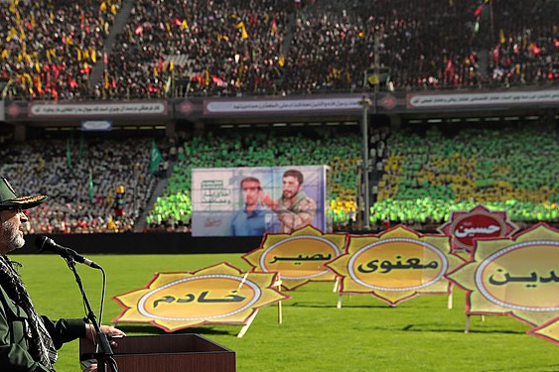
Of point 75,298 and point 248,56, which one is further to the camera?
point 248,56

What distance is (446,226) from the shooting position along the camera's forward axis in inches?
1241

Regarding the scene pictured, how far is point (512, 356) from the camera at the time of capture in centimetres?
1354

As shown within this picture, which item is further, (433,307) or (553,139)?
(553,139)

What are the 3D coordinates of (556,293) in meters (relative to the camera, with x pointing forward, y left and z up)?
(15.42, -4.23, -1.64)

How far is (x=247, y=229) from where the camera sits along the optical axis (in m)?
43.3

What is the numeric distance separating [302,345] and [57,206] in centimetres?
4079

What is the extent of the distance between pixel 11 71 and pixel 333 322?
46767 millimetres

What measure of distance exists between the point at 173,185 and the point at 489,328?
1508 inches

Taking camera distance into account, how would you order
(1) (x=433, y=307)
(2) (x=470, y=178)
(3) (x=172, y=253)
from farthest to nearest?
1. (2) (x=470, y=178)
2. (3) (x=172, y=253)
3. (1) (x=433, y=307)

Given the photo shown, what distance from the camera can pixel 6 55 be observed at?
6116 cm

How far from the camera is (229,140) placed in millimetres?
58155

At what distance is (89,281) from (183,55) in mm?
35655

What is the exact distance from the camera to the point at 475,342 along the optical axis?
15.0 meters

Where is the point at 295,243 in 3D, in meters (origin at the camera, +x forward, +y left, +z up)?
(23.31, -0.37, -1.34)

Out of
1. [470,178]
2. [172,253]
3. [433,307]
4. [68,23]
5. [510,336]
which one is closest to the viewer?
[510,336]

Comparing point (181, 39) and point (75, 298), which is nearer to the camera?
point (75, 298)

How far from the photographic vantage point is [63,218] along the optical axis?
51.2 metres

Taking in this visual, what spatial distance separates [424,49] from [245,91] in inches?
428

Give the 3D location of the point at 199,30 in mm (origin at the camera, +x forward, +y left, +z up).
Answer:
(63095, 5058, 9791)

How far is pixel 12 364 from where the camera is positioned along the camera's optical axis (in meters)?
4.19

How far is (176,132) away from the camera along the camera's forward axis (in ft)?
192

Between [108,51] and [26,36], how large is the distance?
214 inches
